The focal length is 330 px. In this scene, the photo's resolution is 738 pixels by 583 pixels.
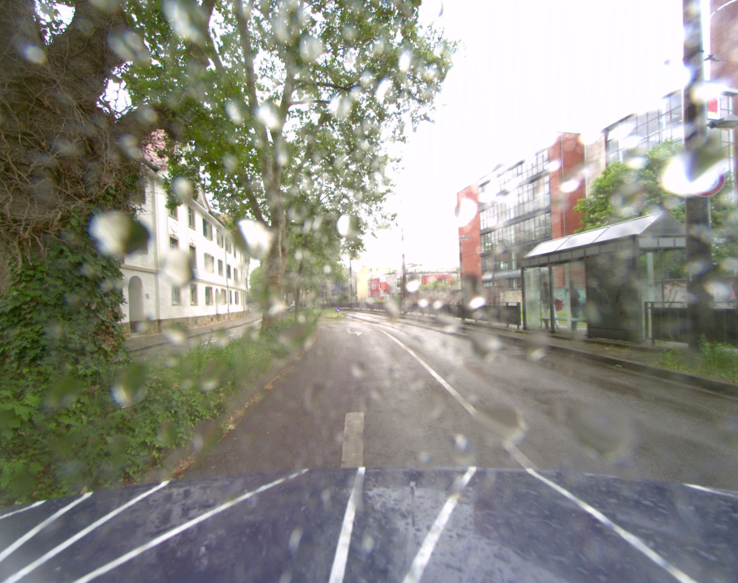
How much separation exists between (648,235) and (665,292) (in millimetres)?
2322

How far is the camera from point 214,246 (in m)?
30.9

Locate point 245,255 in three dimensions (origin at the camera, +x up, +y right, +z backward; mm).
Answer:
(5385, -19149, -50189)

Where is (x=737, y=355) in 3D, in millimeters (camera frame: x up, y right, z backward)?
(-1164, 6625, -6026)

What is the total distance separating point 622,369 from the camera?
6718 millimetres

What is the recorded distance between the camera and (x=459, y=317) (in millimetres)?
17740

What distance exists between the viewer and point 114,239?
3.60 metres

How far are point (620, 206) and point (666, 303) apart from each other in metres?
22.6

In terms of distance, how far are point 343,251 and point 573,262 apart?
1302cm

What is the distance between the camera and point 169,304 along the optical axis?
20801 millimetres

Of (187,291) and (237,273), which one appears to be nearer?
(187,291)

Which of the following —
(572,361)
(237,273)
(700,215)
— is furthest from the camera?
(237,273)

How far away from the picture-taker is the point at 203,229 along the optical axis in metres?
28.1

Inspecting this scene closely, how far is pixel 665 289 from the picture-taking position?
26.0 feet

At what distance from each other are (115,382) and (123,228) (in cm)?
168

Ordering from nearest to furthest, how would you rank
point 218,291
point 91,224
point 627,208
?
point 91,224
point 627,208
point 218,291

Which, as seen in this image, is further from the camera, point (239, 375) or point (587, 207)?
point (587, 207)

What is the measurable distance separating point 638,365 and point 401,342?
713 cm

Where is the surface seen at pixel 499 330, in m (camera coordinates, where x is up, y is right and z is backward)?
(-1.59, 5.17, -13.21)

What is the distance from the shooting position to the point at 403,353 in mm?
10060

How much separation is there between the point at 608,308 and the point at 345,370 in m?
6.94

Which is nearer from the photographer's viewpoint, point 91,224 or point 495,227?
point 91,224

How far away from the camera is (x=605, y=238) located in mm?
9146
